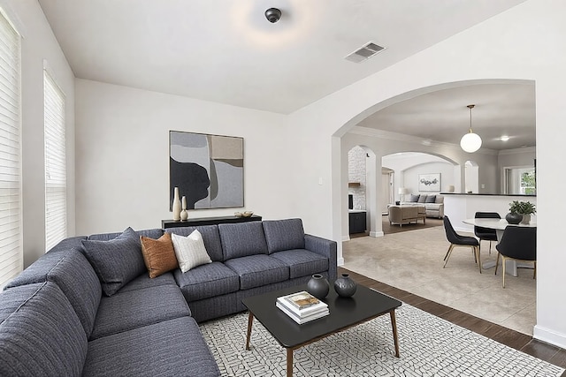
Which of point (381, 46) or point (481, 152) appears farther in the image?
point (481, 152)

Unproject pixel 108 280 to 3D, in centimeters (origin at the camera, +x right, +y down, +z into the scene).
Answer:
(-132, 69, 202)

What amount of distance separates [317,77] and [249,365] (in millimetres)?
3370

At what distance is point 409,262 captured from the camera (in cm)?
438

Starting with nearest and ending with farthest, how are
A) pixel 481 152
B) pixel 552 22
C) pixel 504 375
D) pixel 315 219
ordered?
pixel 504 375, pixel 552 22, pixel 315 219, pixel 481 152

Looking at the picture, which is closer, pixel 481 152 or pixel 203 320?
pixel 203 320

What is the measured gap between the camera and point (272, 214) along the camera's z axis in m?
5.21

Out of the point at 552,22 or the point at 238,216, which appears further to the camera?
the point at 238,216

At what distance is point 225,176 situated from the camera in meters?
4.72

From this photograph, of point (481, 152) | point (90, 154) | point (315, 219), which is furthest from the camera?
point (481, 152)

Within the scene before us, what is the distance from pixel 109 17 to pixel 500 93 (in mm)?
5430

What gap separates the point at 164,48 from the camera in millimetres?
2885

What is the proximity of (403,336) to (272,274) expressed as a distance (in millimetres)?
1251

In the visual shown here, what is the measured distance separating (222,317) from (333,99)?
11.2 feet

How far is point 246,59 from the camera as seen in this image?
10.3 ft

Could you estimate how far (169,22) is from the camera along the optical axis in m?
2.45

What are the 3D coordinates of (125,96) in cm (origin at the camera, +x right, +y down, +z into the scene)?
(-233, -136, 396)

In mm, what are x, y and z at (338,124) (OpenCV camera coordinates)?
(856, -999, 4148)

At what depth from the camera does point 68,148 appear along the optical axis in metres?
3.29

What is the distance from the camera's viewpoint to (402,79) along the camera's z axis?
10.5 ft

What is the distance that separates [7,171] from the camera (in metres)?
1.71

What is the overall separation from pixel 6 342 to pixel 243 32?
271 centimetres

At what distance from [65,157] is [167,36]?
6.16 feet
